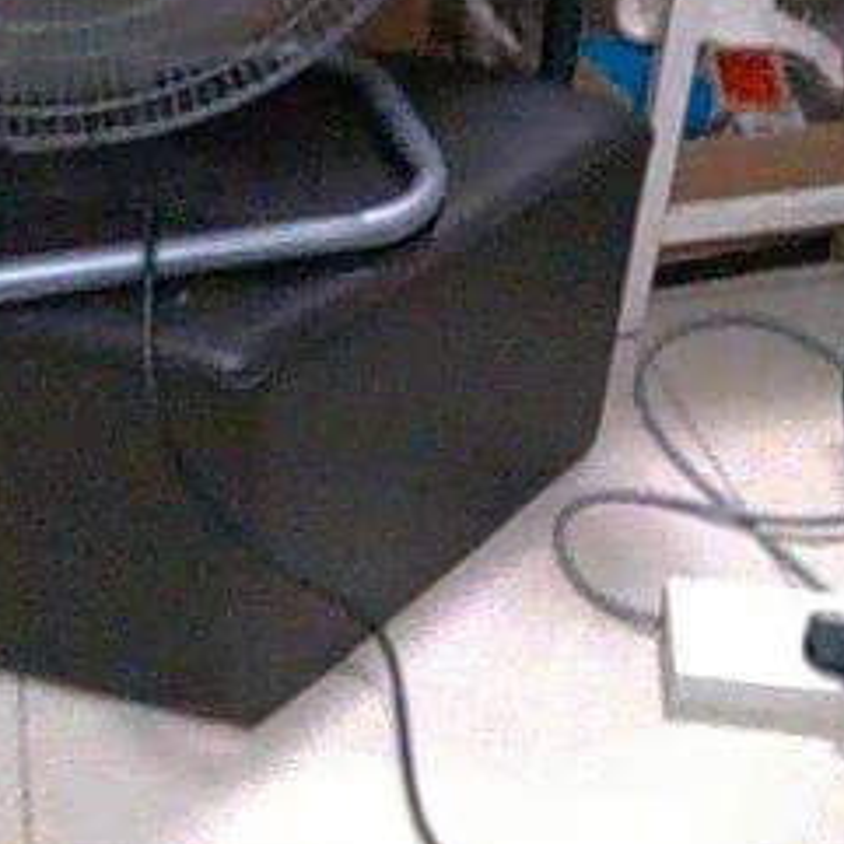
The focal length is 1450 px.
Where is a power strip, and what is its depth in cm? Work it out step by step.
Position in the image: (737, 670)
Edge pixels: (757, 727), (775, 585)
Size in the image = √((775 − 757)² + (727 − 585)²) = 143 px
Physical size ≈ 9.7 cm
Distance from the camera = focal length × physical size ÷ size in the image = 1450 × 9.7 ÷ 143 = 98.4 cm
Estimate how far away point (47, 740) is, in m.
0.944
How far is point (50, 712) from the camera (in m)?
0.961
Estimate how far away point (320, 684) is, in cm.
98.6
